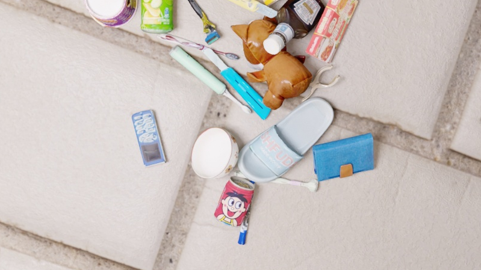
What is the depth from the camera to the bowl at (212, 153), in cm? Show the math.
Opposite edges: (214, 127), (214, 178)
Physical size parallel to the image plane ≈ 11.1 cm
Size in pixels = 178 − 127 = 51 px
Focal length ≈ 550 px
Depth = focal length × physical size ÷ size in pixels = 550 × 11.1 ÷ 51 = 119.7 cm
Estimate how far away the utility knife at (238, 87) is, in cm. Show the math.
Opposite edges: (206, 47), (267, 116)
Physical size parallel to the image plane ≈ 20.4 cm
Size in pixels = √((267 − 206)² + (116 − 47)²) = 92 px
Depth = focal length × physical size ÷ size in pixels = 550 × 20.4 ÷ 92 = 122.0 cm
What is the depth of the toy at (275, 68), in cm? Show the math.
Opposite edges: (232, 25), (279, 107)
Physical size parallel to the image plane ≈ 20.1 cm
Size in pixels = √((279 − 232)² + (107 − 25)²) = 95 px
Depth = focal length × physical size ÷ size in pixels = 550 × 20.1 ÷ 95 = 116.4 cm
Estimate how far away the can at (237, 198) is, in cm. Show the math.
Opposite edges: (243, 179), (226, 224)
Physical size parallel to the image plane ≈ 10.7 cm
Size in pixels = √((243 − 226)² + (224 − 179)²) = 48 px
Depth = focal length × physical size ÷ size in pixels = 550 × 10.7 ÷ 48 = 122.6 cm
